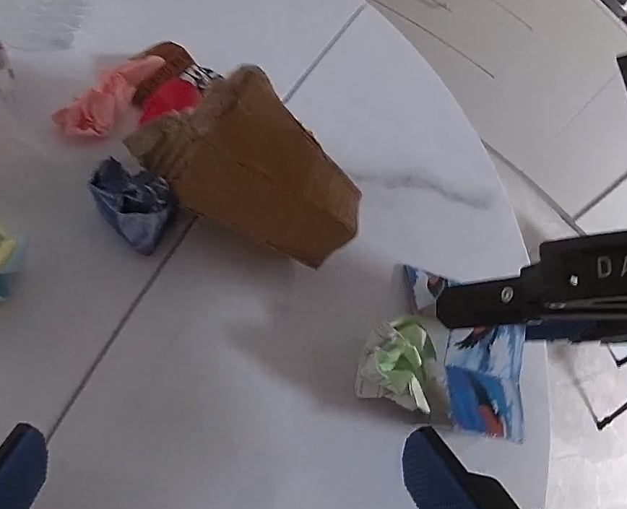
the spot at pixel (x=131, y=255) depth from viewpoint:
17 centimetres
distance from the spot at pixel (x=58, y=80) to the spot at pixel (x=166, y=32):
9 centimetres
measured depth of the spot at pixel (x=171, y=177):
16 centimetres
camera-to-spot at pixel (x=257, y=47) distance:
30 centimetres
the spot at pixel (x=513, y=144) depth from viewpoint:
192 centimetres
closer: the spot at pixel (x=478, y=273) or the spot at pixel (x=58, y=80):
The spot at pixel (x=58, y=80)
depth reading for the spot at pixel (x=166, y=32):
27 centimetres
